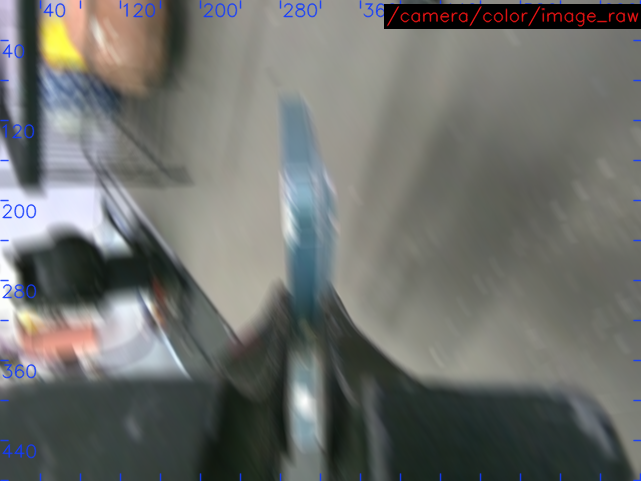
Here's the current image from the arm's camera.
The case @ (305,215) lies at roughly 10.4 centimeters from the camera.
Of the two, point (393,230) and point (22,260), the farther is point (22,260).
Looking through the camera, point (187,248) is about 46.7 centimeters away.
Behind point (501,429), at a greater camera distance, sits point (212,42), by 35.0 centimeters.
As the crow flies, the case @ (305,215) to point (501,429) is 7.7 centimeters.
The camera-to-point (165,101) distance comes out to 47.7 centimeters.
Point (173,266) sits 49.4 centimeters from the camera.
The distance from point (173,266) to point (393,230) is 34.5 centimeters.
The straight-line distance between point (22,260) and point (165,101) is 24.0 centimeters.
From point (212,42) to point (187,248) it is 22.6 centimeters.
